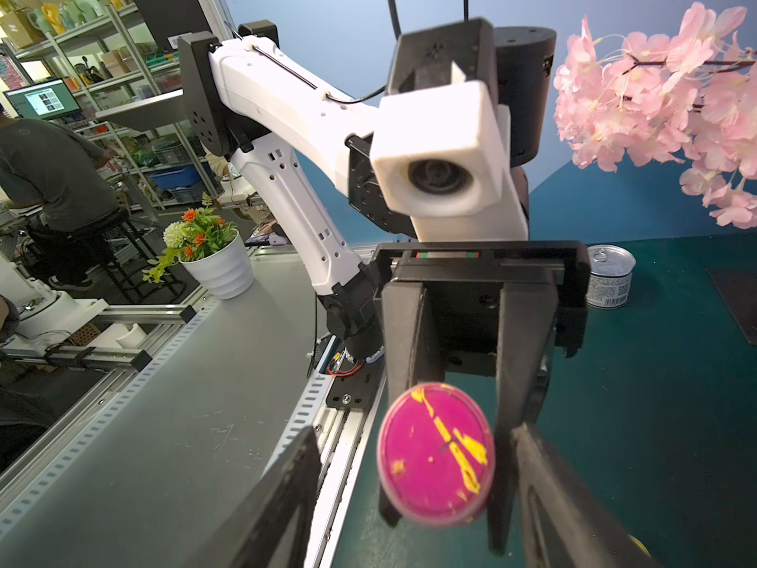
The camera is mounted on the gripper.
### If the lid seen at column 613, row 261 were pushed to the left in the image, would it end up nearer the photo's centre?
yes

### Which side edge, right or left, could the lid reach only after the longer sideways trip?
left

